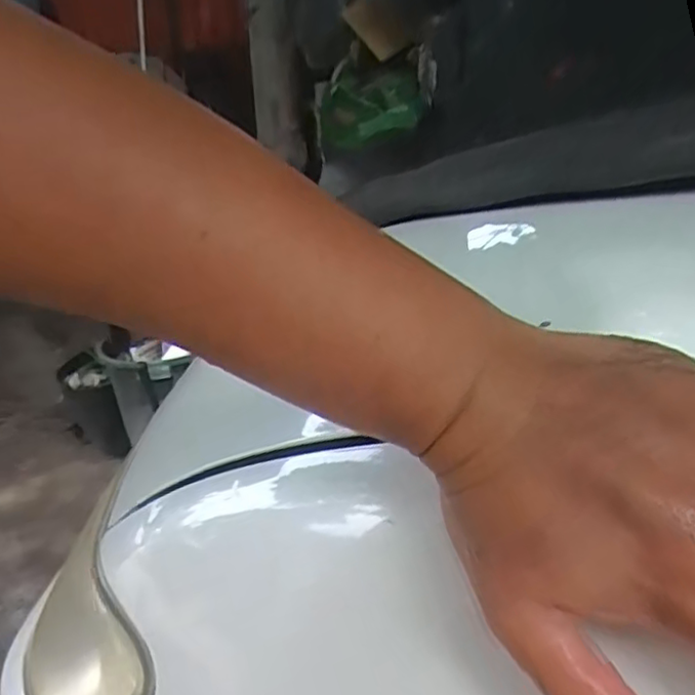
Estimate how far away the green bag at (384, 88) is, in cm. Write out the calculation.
Edge pixels: (321, 94), (434, 94)
Physical size ≈ 30.3 cm
Apparent size = 434 − 321 = 113 px
Focal length ≈ 680 px
Depth = focal length × physical size ÷ apparent size = 680 × 30.3 ÷ 113 = 182.3 cm
